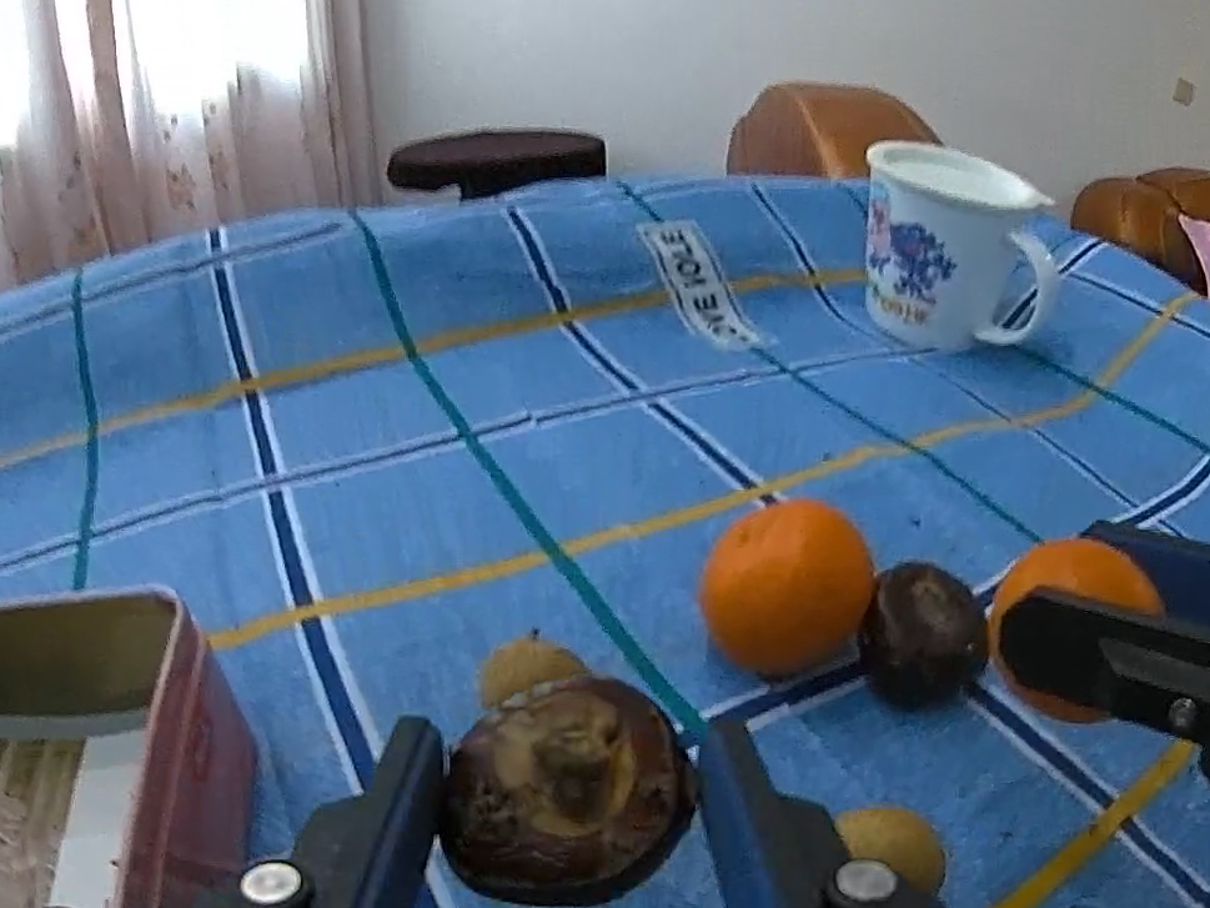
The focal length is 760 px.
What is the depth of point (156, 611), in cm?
15.4
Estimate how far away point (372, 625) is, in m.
0.209
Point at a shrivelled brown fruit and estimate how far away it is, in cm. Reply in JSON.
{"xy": [573, 786], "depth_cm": 10.7}
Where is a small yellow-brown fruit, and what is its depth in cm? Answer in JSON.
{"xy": [892, 837], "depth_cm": 13.4}
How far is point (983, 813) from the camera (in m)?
0.155
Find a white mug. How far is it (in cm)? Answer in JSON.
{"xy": [948, 217], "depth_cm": 31.7}
